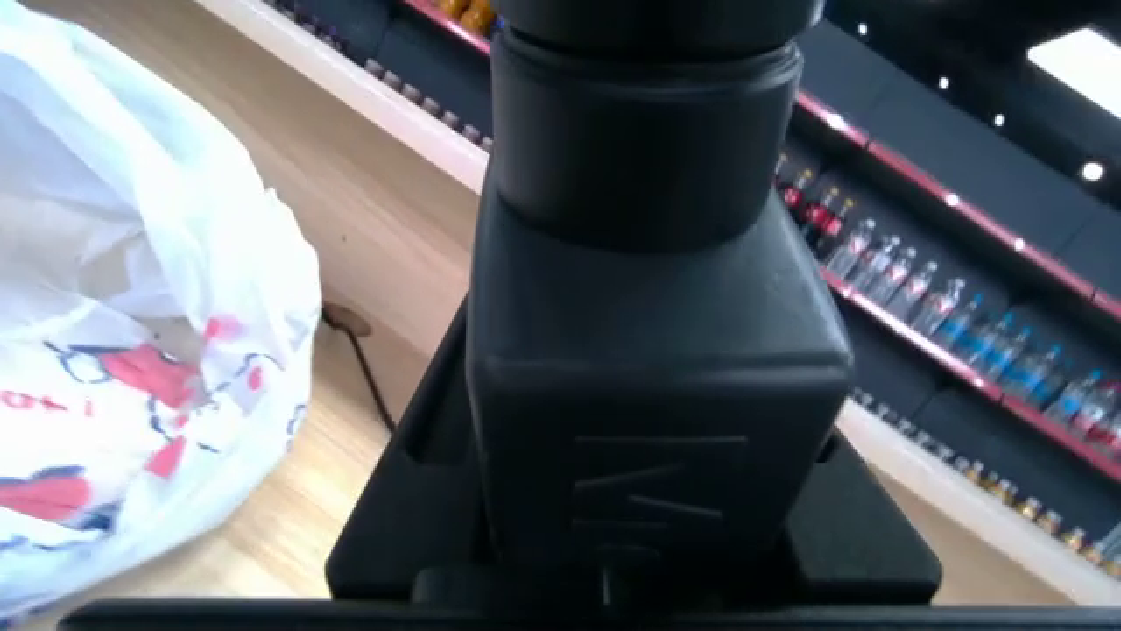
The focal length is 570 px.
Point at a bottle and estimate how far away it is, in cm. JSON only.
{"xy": [904, 298], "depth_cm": 192.1}
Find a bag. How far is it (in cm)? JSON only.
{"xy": [162, 269], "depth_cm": 33.4}
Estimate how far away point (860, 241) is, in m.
1.949
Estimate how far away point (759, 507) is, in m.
0.065
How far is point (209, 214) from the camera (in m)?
0.325
